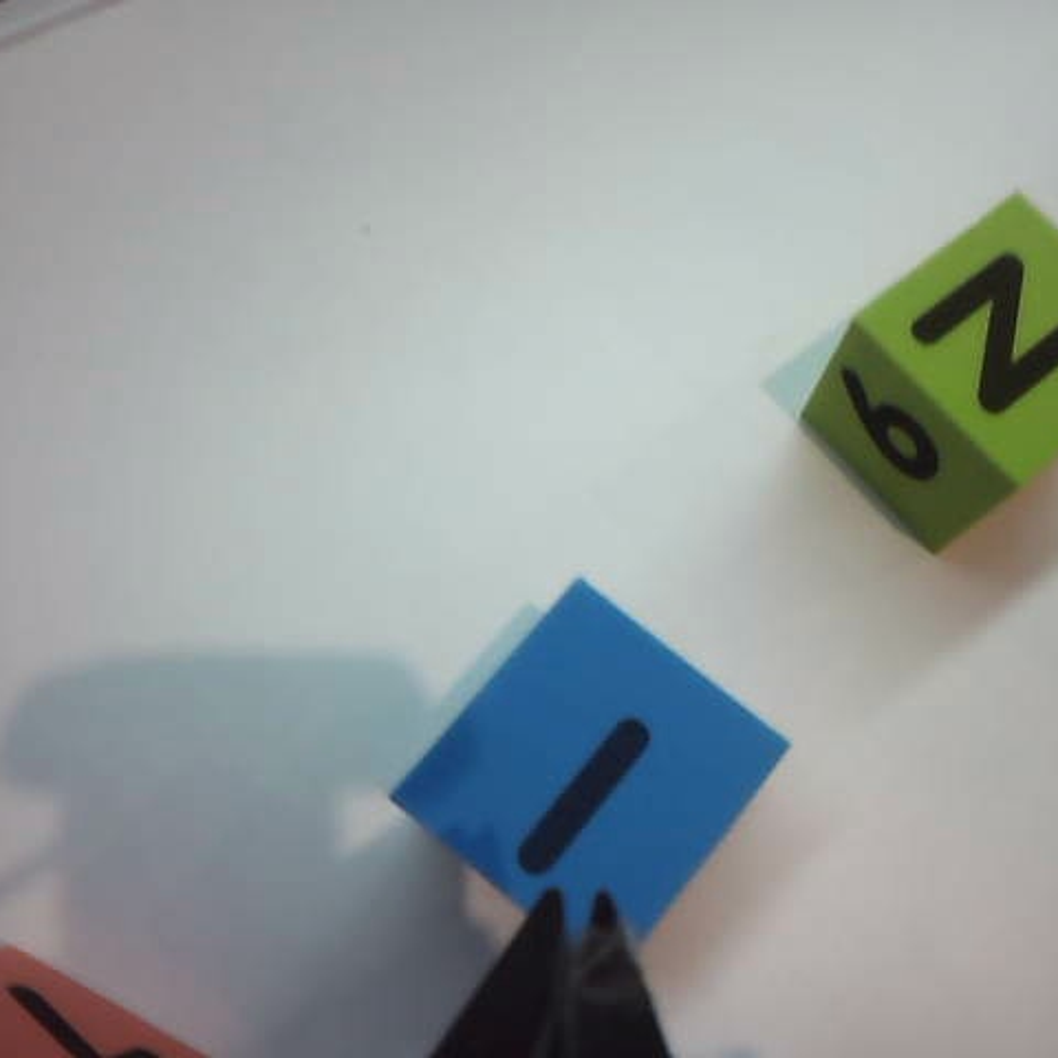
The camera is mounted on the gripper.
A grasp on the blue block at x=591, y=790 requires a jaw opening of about 4.7 cm.
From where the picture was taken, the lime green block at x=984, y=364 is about 20.4 cm away.
